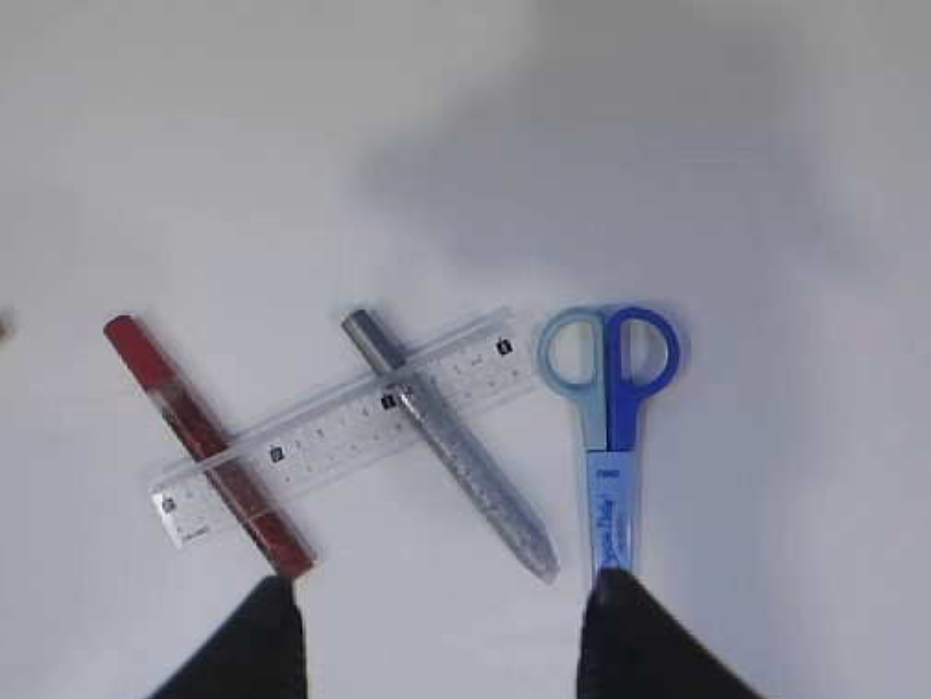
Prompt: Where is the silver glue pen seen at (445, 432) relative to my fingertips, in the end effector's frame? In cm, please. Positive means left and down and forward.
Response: (-0.7, 8.1, 21.7)

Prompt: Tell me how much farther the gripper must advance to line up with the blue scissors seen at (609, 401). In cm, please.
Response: 21.6

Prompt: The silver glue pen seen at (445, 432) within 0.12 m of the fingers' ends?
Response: nope

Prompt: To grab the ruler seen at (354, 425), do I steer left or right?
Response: left

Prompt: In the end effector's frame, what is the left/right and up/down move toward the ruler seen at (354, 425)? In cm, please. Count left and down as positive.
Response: (2.9, 8.0)

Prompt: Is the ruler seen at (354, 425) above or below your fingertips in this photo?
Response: above

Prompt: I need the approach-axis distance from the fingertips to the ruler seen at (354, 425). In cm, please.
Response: 22.1

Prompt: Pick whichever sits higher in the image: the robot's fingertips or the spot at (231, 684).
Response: the robot's fingertips

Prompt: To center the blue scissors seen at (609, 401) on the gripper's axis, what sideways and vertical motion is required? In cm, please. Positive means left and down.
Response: (-7.0, 6.8)

